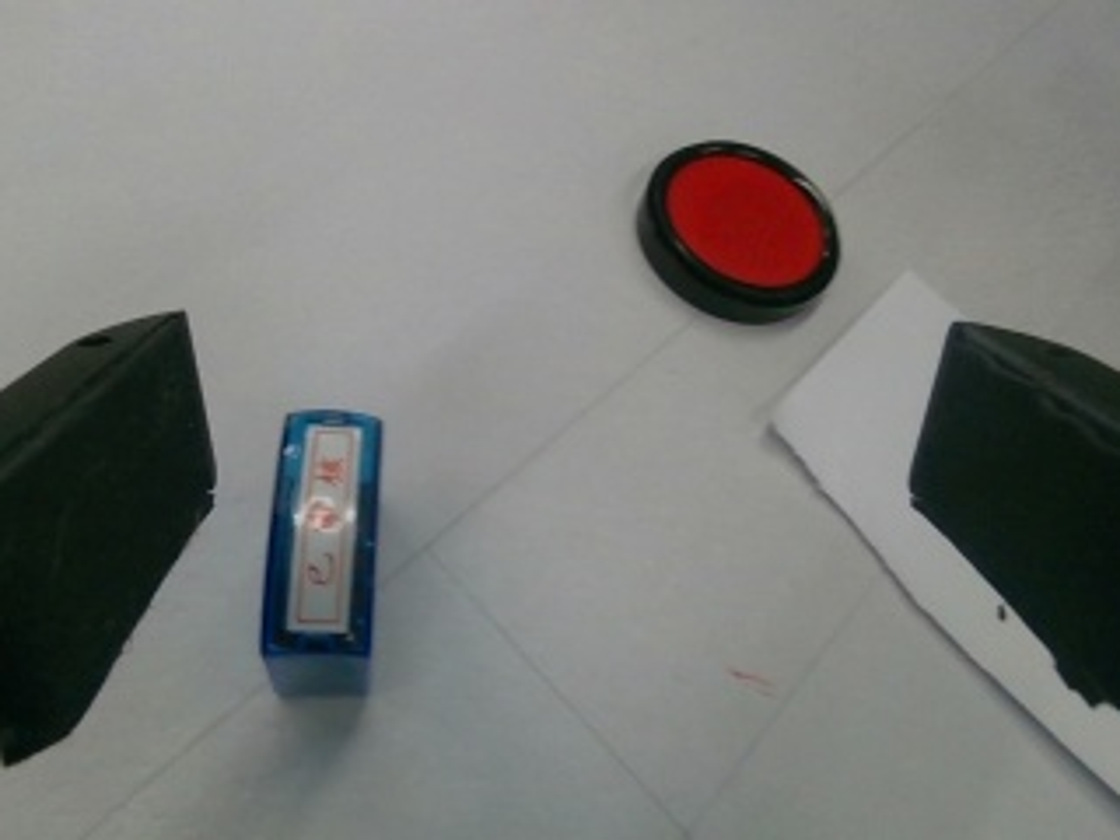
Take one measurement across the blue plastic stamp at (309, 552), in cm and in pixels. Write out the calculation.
Physical size ≈ 1.8 cm
Edges: (267, 549), (372, 557)
Apparent size = sqrt((372 - 267)^2 + (557 - 549)^2) = 105 px
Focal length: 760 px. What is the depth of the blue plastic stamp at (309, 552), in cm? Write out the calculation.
Distance from the camera = focal length * physical size / apparent size = 760 * 1.8 / 105 = 13.0 cm
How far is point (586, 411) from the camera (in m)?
0.221
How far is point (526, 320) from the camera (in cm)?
23.1
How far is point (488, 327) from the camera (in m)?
0.227
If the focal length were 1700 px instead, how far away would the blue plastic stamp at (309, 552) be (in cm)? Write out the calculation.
Distance from the camera = focal length * physical size / apparent size = 1700 * 1.8 / 105 = 29.1 cm
